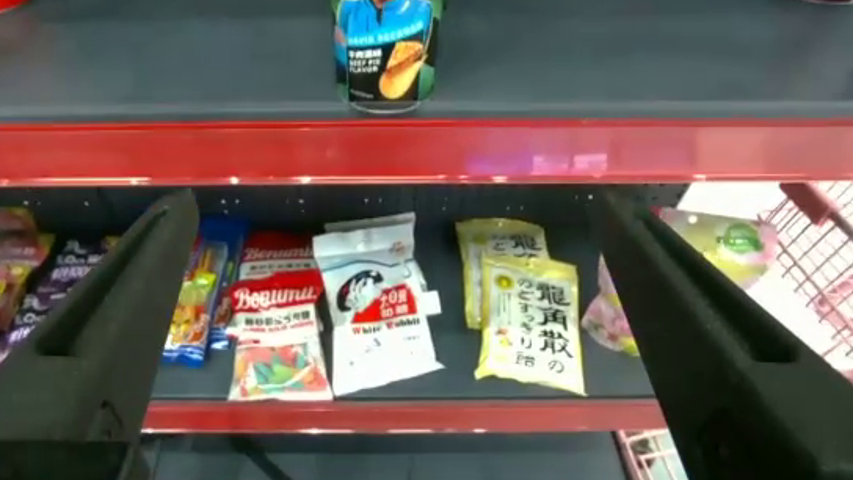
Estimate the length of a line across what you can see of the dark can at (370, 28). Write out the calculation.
Actual span ≈ 5.8 cm
Edges: (334, 28), (438, 28)
Apparent span = 438 − 334 = 104 px
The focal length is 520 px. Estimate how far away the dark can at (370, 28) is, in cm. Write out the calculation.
Depth = focal length × actual span / apparent span = 520 × 5.8 / 104 = 29.0 cm
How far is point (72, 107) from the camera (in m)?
0.34
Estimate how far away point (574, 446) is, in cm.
95.4
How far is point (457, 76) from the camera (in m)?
0.34
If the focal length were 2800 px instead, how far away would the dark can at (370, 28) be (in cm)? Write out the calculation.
Depth = focal length × actual span / apparent span = 2800 × 5.8 / 104 = 156.2 cm
